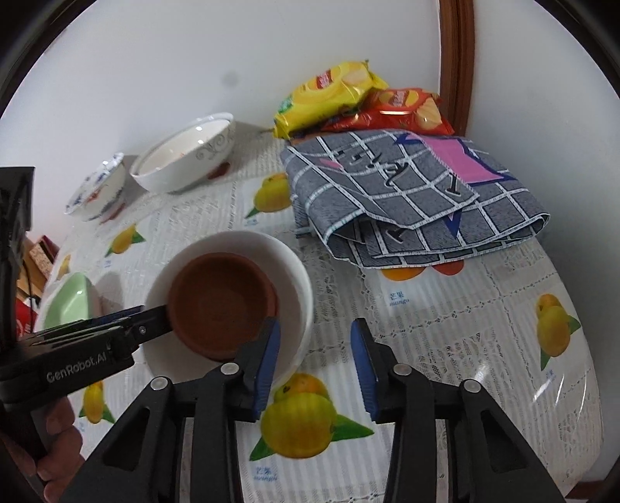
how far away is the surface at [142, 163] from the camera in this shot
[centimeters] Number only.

31.2

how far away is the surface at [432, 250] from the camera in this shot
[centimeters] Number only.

18.1

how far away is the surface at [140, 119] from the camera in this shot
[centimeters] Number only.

32.2

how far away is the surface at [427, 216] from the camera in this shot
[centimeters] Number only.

18.8

